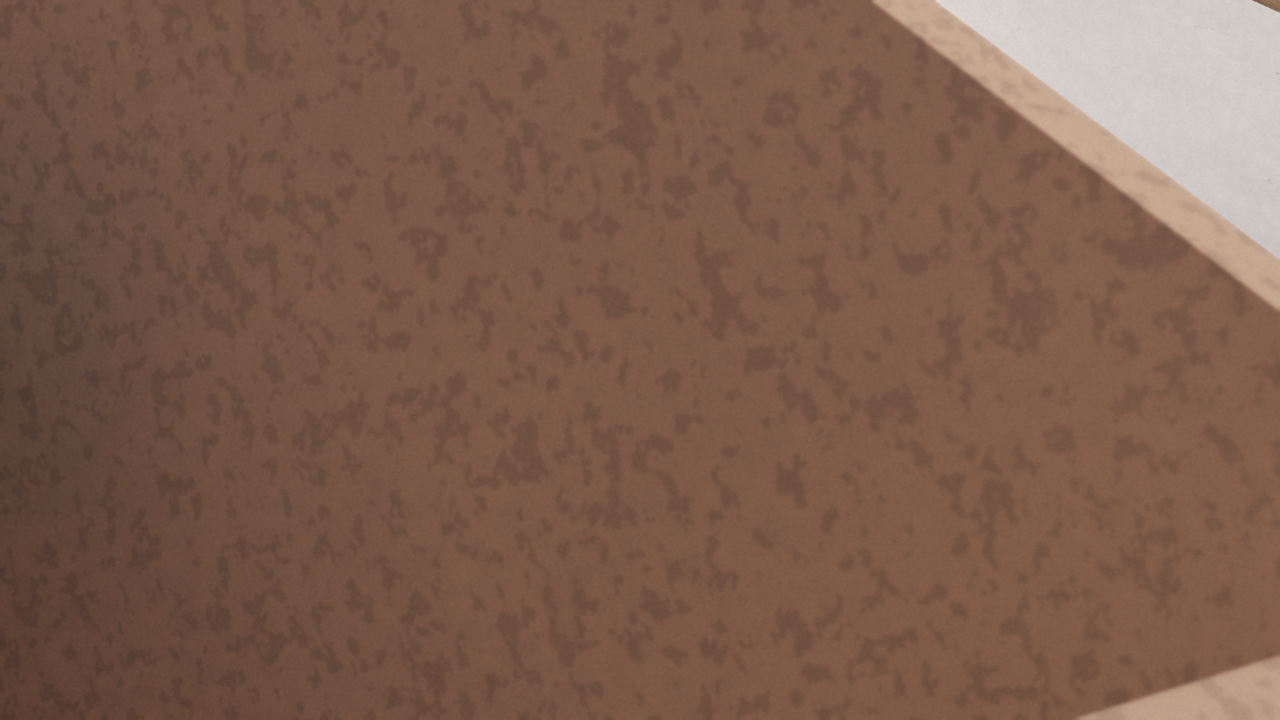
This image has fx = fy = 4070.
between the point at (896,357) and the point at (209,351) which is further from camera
The point at (209,351) is further.
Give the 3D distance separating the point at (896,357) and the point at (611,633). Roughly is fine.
Looks like 52 mm.
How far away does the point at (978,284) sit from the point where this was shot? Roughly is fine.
The depth is 391 mm.
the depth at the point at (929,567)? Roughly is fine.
It's 400 mm away.
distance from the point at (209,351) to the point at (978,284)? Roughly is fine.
Somewhere around 116 mm.
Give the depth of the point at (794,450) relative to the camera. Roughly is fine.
410 mm, roughly.
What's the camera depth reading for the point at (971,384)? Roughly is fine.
393 mm from the camera.
